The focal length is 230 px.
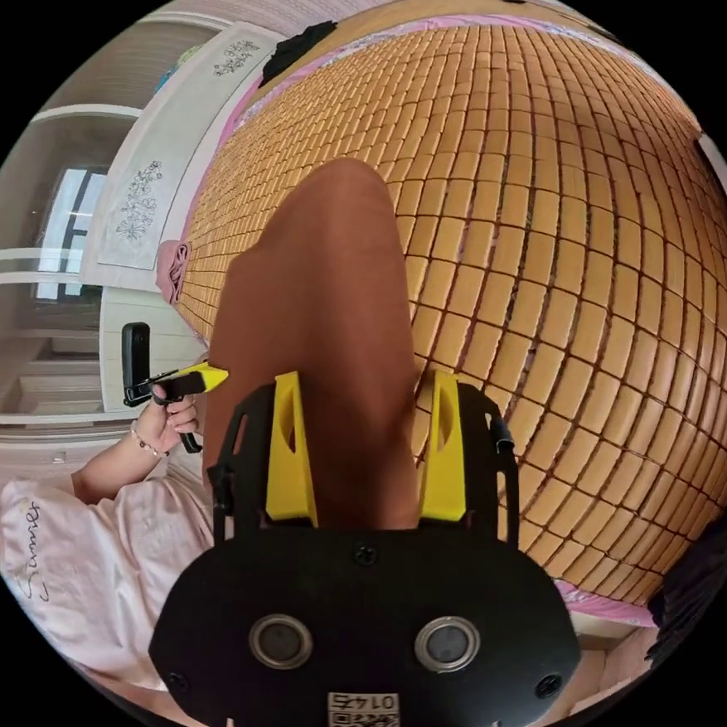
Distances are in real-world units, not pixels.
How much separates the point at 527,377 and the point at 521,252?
97mm

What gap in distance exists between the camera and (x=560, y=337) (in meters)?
0.13

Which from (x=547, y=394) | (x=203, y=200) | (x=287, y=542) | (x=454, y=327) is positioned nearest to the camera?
(x=287, y=542)

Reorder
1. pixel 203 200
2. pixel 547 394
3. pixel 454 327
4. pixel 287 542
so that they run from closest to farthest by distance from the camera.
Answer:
pixel 287 542 < pixel 547 394 < pixel 454 327 < pixel 203 200

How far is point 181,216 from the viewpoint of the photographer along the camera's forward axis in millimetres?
900

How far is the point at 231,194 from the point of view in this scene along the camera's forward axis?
1.617ft

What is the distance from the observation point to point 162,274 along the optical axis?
2.526ft

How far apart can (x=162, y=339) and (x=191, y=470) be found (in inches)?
56.17

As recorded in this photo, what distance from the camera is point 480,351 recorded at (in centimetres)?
16.6

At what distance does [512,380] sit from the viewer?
0.499 ft

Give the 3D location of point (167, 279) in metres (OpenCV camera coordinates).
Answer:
(-0.831, -0.360, 0.739)

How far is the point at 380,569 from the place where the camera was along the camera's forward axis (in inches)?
1.56

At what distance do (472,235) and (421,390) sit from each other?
140 millimetres

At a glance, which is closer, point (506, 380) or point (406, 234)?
point (506, 380)

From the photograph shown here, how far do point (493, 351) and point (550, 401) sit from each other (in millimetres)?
58

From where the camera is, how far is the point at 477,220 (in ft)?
0.54

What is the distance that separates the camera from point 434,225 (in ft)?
0.61

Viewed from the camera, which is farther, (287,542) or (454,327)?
(454,327)

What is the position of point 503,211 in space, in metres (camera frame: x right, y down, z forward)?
(0.117, -0.127, 0.149)

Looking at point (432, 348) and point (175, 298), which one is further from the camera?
point (175, 298)

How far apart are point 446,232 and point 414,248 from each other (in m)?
0.03

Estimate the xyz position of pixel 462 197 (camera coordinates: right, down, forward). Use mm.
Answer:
(89, -150, 169)

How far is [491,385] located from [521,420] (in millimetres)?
35
